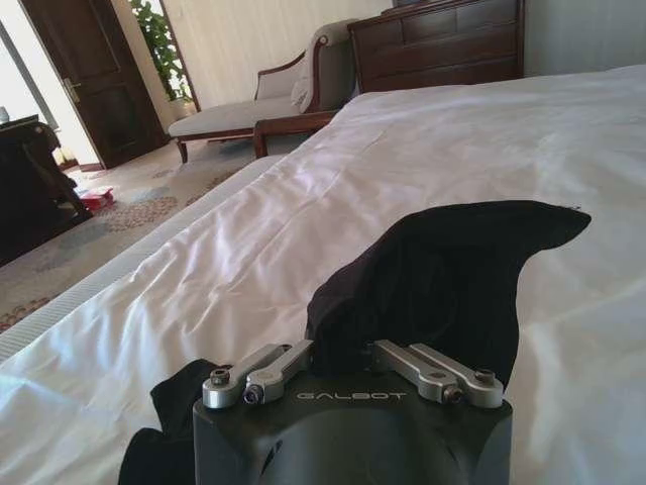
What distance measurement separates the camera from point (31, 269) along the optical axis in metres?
2.442

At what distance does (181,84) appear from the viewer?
204.74 inches

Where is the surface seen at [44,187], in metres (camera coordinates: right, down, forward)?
(-2.137, -0.457, 3.064)

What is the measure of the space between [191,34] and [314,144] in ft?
11.943

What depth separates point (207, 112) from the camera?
3866 millimetres

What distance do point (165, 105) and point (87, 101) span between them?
3.227ft

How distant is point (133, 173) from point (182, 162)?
0.544 metres

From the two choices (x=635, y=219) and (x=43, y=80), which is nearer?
(x=635, y=219)

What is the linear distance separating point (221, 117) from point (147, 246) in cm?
266.2

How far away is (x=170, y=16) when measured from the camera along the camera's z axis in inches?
158.65

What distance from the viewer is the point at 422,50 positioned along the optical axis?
2735 mm

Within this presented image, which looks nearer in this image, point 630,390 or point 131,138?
point 630,390

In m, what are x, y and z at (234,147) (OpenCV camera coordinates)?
(-0.855, -1.012, 4.045)

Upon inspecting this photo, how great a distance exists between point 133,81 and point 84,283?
14.431 feet

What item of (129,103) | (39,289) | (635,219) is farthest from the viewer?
(129,103)

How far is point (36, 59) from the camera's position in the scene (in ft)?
13.221

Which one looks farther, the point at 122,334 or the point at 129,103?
the point at 129,103

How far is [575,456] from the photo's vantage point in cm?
28.9

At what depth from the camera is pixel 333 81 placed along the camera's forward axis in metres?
3.106

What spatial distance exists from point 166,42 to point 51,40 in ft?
4.250

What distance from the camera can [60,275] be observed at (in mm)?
2276

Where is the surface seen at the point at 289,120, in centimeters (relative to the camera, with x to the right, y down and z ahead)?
(-13.0, -56.3, 177.6)

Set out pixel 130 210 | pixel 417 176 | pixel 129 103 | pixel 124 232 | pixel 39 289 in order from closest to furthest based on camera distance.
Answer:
pixel 417 176 < pixel 39 289 < pixel 124 232 < pixel 130 210 < pixel 129 103
